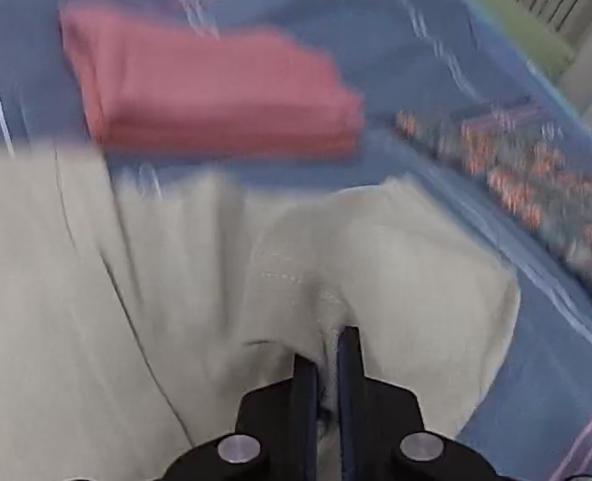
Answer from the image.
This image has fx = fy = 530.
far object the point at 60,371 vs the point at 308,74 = point at 308,74
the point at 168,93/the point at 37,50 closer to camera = point at 168,93
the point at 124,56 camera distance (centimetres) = 31.3
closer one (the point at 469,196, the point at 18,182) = point at 18,182
